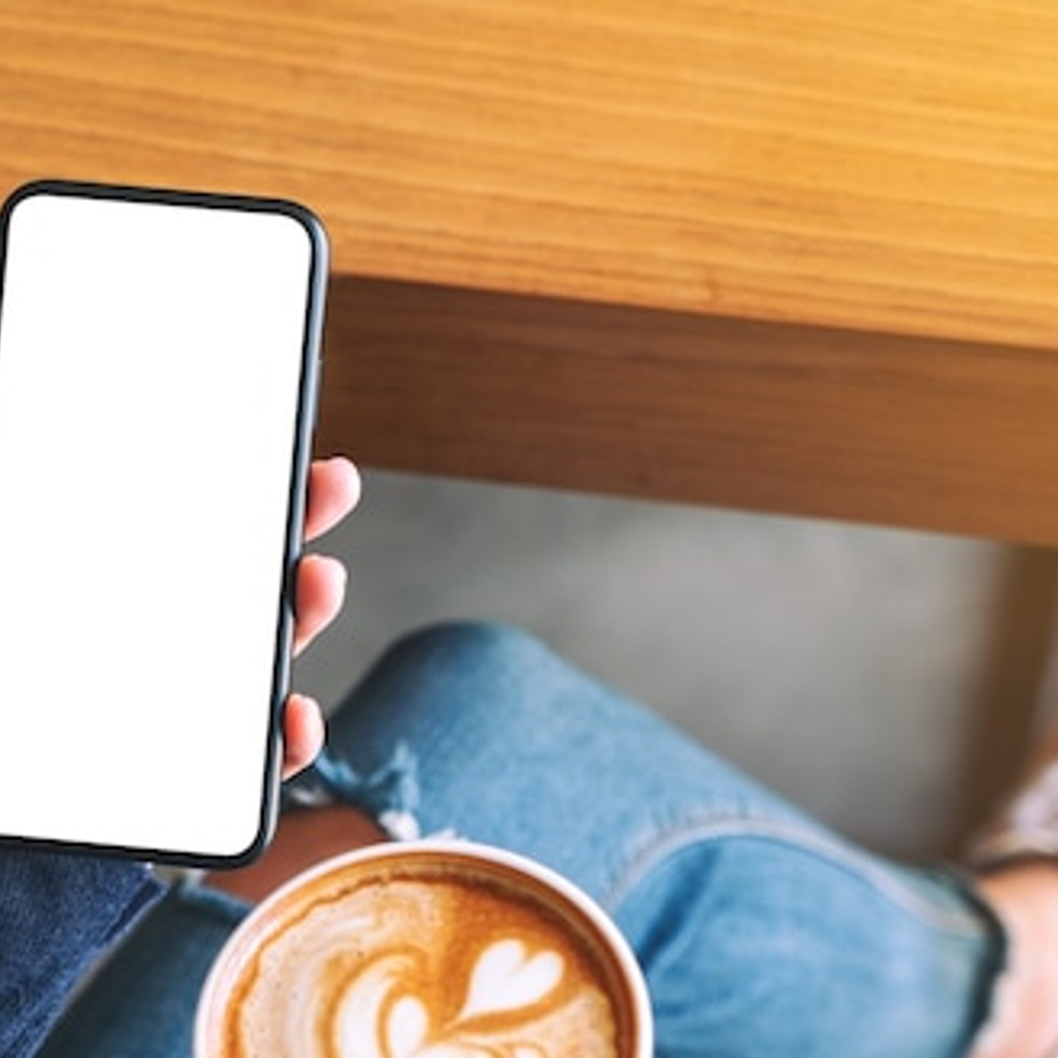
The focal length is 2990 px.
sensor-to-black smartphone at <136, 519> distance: 73 centimeters
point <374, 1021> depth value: 71 centimeters
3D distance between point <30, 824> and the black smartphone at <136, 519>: 8 centimeters
